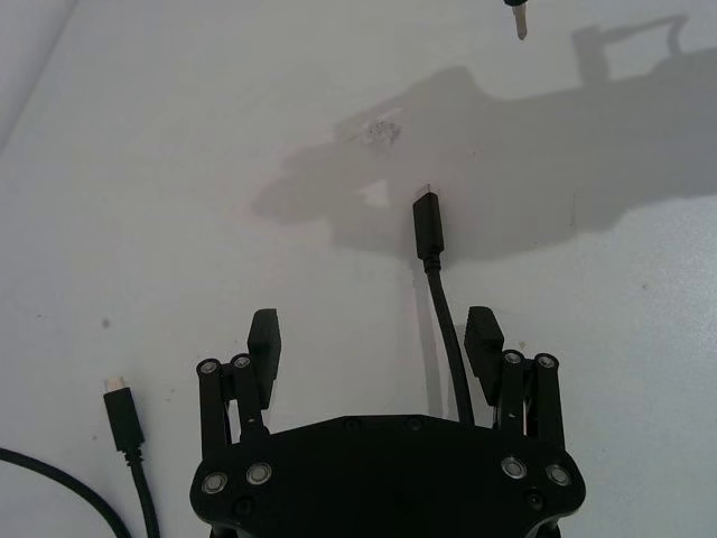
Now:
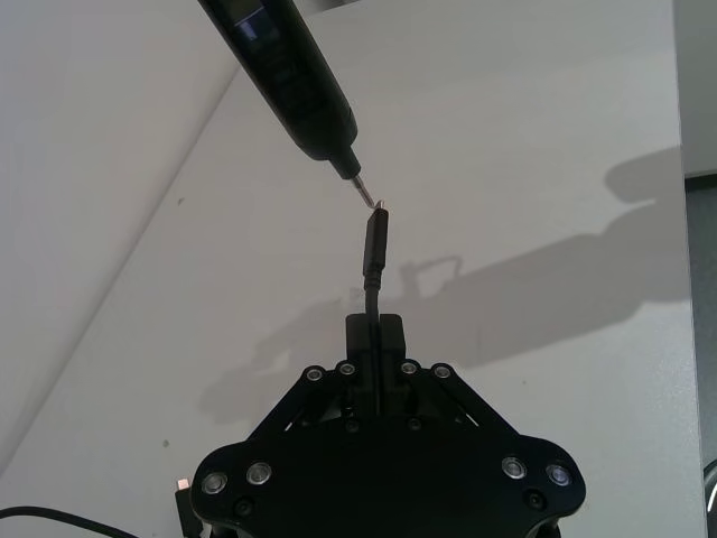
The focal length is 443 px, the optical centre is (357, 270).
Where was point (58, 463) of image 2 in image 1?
out of view
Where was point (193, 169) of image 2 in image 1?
out of view
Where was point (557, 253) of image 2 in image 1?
out of view
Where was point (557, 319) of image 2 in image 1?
[712, 183]
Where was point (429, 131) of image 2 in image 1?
out of view
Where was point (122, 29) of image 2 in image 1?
out of view
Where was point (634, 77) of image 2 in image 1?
out of view
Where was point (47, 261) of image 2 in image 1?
out of view
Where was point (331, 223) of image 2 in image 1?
[349, 16]
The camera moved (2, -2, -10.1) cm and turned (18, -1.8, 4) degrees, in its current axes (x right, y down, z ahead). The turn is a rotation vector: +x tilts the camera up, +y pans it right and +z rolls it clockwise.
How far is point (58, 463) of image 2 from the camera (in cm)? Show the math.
Match in image 1: out of view, so can't triangulate
Depth by eye ~ 34.7 cm
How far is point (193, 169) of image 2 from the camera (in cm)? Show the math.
Match in image 1: out of view, so can't triangulate
Depth by eye ~ 55.9 cm
